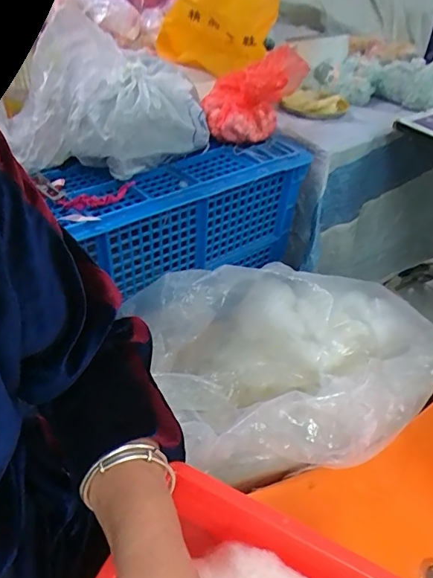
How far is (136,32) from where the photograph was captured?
3.237ft

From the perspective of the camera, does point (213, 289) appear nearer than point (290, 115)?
Yes

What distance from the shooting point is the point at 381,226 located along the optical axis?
3.655 ft

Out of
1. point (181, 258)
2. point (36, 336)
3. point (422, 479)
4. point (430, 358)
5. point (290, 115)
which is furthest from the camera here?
point (290, 115)

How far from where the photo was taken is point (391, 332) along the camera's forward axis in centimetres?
70.3

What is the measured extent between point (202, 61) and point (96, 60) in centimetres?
30.2

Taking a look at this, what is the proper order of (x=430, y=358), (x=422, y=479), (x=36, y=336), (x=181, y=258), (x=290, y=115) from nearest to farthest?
1. (x=36, y=336)
2. (x=422, y=479)
3. (x=430, y=358)
4. (x=181, y=258)
5. (x=290, y=115)

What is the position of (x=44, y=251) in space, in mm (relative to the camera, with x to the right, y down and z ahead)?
(-120, -25, 304)

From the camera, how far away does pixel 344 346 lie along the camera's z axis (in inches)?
27.77

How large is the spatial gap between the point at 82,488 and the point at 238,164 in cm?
55.2

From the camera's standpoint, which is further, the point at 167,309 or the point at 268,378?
the point at 268,378

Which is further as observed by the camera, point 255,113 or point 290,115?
point 290,115

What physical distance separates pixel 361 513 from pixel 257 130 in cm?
57.2

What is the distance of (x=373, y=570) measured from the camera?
31.9 cm

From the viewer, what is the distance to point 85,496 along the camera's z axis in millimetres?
297

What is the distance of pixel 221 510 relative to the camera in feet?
1.124

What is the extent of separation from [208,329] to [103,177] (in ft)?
0.915

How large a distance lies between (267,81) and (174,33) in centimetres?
25.4

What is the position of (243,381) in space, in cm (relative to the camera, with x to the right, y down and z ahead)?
(4.2, 14.8, 69.0)

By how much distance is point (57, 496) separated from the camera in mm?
384

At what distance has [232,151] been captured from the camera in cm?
73.2

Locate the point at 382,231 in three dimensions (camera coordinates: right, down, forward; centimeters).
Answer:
(40.2, -13.6, 111.9)

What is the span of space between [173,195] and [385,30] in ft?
2.953
